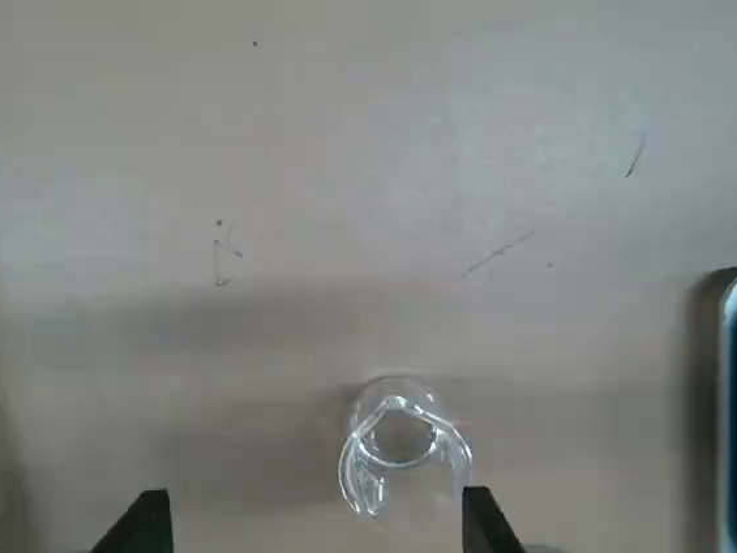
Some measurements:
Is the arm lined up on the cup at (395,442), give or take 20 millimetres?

No.

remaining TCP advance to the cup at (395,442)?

9.4 centimetres.

